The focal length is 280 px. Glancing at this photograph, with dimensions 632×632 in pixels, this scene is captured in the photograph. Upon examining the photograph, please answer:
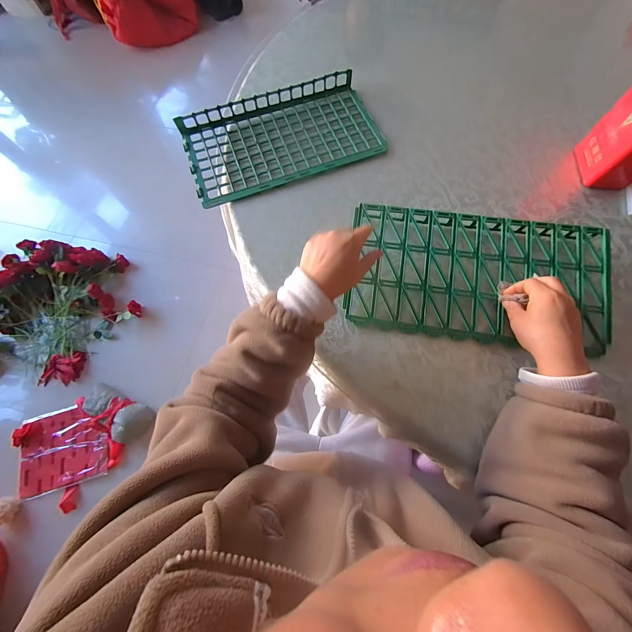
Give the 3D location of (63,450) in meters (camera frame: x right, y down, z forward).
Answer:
(-0.929, 0.494, 1.015)

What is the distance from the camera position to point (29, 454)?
1016mm

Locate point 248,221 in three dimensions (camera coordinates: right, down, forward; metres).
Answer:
(-0.116, -0.161, 0.472)

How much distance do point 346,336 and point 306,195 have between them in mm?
262

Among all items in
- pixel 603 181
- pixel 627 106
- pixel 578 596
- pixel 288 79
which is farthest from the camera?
pixel 288 79

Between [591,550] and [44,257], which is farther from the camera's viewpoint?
[44,257]

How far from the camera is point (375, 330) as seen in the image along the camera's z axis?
41.5 cm

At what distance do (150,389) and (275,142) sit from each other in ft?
3.458

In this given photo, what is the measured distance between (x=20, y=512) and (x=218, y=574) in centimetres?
134.2

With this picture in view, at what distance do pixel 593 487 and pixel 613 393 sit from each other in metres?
0.193

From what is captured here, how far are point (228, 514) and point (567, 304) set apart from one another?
410 millimetres

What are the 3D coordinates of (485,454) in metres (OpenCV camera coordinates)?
(0.213, 0.174, 0.346)

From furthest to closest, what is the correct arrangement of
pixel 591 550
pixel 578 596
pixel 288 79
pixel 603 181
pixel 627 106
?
pixel 288 79, pixel 603 181, pixel 627 106, pixel 591 550, pixel 578 596

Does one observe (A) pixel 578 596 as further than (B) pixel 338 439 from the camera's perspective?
No

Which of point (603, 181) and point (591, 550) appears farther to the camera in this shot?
point (603, 181)

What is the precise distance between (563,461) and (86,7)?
2.929 meters

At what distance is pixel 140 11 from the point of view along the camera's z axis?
61.16 inches

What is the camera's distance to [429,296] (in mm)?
417

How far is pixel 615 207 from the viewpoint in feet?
1.521

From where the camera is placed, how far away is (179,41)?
175.8 cm

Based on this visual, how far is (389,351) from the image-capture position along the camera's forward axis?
407 millimetres

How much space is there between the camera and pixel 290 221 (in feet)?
1.551

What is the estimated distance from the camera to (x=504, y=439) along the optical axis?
329mm
